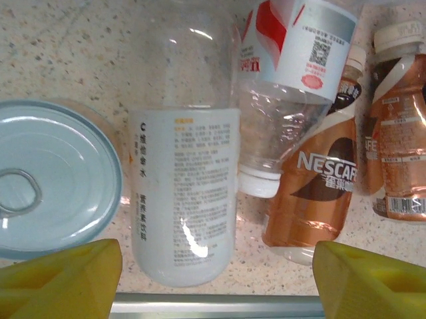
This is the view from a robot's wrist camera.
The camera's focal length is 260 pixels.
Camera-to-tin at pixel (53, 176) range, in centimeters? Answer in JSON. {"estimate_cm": 11.6}
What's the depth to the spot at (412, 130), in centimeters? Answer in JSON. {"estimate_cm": 20.2}
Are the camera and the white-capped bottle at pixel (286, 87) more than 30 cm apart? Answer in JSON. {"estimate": false}
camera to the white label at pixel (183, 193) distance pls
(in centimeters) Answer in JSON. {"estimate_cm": 13.2}
